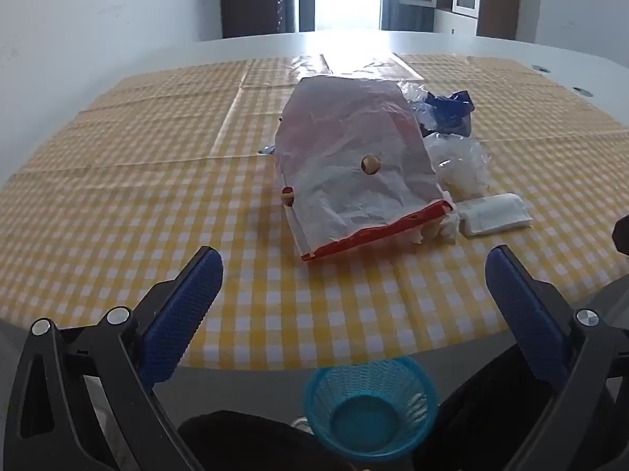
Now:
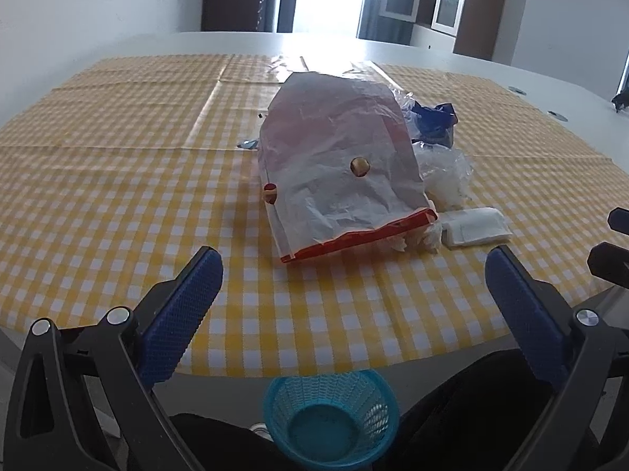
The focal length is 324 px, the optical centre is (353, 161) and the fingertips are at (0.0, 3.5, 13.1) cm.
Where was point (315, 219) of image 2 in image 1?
[330, 218]
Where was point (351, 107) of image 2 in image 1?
[359, 107]
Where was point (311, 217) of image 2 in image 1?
[326, 216]
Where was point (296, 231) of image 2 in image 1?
[314, 230]
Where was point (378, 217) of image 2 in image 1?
[392, 212]
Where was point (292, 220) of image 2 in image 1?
[309, 221]
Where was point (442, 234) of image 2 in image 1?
[459, 224]
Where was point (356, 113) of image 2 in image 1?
[365, 112]
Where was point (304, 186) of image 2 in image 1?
[319, 187]
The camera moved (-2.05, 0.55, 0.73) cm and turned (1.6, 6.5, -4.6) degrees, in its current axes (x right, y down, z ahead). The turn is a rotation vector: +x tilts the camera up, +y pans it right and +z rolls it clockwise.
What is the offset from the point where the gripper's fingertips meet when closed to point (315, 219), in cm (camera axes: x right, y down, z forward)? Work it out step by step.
Match in image 1: (330, 218)
Lens distortion: small
Corrected for the turn = (330, 218) rotated by (-1.6, -6.5, 4.6) degrees = (287, 225)
Parallax in x = 287 - 315 = -28 px
Pixels from centre = 287 - 353 = -66 px
Depth = (focal length * move right - pixels from centre * move ahead) / parallax = (324 * (-2.05) - (-66) * 0.73) / (-28) = (-664.2 - (-48.18)) / (-28) = -616.02 / (-28) = 22.0 cm
Right of the camera = (x - centre x) * depth / focal length = (315 - 353) * 22.0 / 324 = -2.6 cm
Down from the camera = (y - centre y) * depth / focal length = (219 - 161) * 22.0 / 324 = 3.9 cm
Offset = (right, down, depth) - fingertips = (-2.6, 3.9, 22.0) - (0.0, 3.5, 13.1) = (-2.6, 0.4, 8.9) cm
Is that point where the fingertips would close? no
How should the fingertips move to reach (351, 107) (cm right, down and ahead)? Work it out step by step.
Match in image 1: (359, 107)
Lens distortion: small
Corrected for the turn = (359, 107) rotated by (-1.6, -6.5, 4.6) degrees = (326, 115)
Parallax in x = 326 - 351 = -25 px
Pixels from centre = 326 - 353 = -27 px
Depth = (focal length * move right - pixels from centre * move ahead) / parallax = (324 * (-2.05) - (-27) * 0.73) / (-25) = (-664.2 - (-19.71)) / (-25) = -644.49 / (-25) = 25.8 cm
Right of the camera = (x - centre x) * depth / focal length = (351 - 353) * 25.8 / 324 = -0.2 cm
Down from the camera = (y - centre y) * depth / focal length = (107 - 161) * 25.8 / 324 = -4.3 cm
Offset = (right, down, depth) - fingertips = (-0.2, -4.3, 25.8) - (0.0, 3.5, 13.1) = (-0.2, -7.8, 12.7) cm
Is that point where the fingertips would close? no
